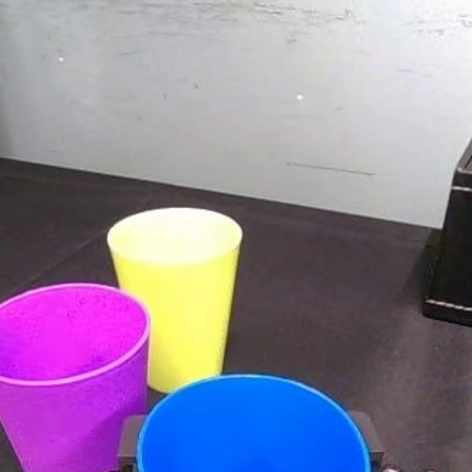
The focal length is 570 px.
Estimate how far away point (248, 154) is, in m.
0.80
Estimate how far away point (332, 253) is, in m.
0.43
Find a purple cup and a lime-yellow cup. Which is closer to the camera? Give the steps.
Purple cup: at (62, 382), depth: about 17.6 cm
Lime-yellow cup: at (177, 297), depth: about 25.1 cm
Compare the depths: 17.6 < 25.1
Answer: purple cup
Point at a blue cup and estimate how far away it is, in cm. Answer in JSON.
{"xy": [253, 468], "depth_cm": 19.2}
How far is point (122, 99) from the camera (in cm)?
86.1
